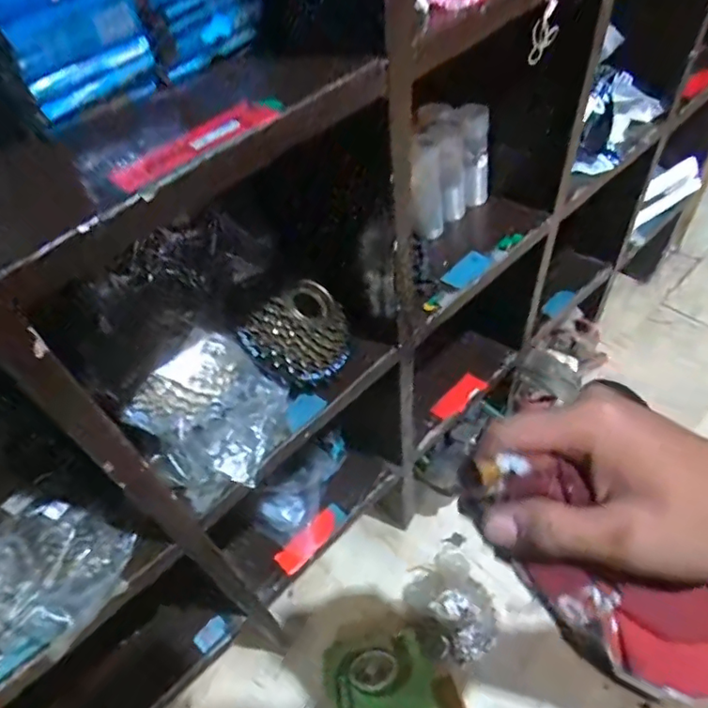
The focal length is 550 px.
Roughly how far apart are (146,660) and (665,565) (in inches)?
21.18

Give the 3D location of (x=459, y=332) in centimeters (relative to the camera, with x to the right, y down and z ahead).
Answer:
(13.3, -2.7, 69.6)

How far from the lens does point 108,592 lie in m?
0.354

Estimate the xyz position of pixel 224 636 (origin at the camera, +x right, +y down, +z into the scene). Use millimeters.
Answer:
(-123, 270, 529)

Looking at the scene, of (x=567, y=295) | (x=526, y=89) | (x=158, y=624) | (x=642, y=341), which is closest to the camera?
(x=526, y=89)

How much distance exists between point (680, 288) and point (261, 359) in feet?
2.952

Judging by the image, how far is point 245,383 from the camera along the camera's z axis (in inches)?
15.95

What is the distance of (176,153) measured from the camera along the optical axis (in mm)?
242

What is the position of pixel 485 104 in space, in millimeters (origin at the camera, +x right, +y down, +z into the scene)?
(121, -229, 508)

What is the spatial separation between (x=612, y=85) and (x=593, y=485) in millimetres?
503

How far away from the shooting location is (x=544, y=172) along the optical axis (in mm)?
565

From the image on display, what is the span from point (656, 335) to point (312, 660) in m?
0.759

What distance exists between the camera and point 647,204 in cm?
82.9

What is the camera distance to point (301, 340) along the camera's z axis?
411 mm

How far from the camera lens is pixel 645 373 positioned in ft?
2.956

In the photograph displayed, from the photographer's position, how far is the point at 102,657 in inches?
21.92

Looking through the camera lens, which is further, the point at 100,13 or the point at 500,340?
the point at 500,340

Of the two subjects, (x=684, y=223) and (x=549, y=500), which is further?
(x=684, y=223)

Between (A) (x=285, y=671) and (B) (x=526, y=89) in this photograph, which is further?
(A) (x=285, y=671)

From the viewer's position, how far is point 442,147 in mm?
497

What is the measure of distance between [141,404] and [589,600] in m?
0.290

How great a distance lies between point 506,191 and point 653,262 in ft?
1.866

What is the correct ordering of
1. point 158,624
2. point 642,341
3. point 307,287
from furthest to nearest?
point 642,341, point 158,624, point 307,287
